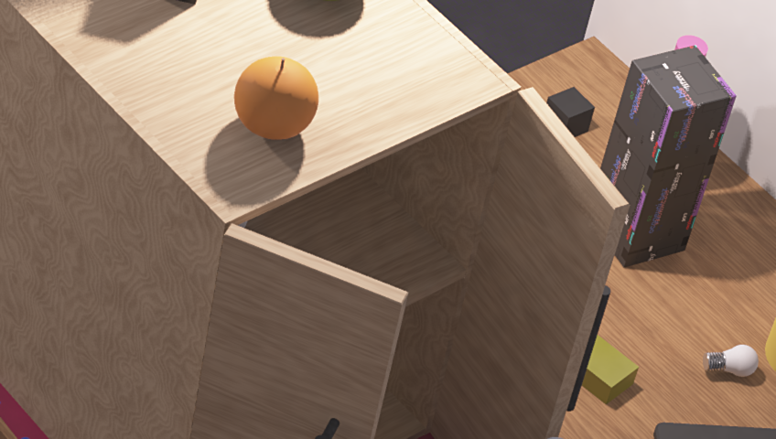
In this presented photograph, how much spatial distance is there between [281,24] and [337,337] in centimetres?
28.1

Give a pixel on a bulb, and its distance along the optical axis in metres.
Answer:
(732, 360), 2.524 metres

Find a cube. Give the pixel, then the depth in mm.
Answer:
[572, 110], 2713 mm

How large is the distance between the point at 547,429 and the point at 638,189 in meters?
0.382

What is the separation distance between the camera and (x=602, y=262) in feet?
6.934

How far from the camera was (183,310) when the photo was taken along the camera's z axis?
209.3 cm

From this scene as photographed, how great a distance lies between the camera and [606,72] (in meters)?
2.812

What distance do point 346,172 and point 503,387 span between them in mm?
315

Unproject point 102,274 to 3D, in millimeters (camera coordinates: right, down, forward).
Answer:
(-223, 43, 2175)

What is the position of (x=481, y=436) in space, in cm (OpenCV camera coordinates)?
(7.9, 18.3, 235.0)

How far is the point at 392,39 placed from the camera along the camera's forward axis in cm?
216.6

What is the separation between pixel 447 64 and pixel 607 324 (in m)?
0.486

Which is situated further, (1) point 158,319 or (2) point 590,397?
(2) point 590,397

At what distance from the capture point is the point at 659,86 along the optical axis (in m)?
2.497

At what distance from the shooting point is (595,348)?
98.63 inches

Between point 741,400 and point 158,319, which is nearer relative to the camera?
point 158,319

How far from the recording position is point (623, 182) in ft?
8.466

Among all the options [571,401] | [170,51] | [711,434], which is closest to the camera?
[170,51]

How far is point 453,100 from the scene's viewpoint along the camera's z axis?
212.8 centimetres
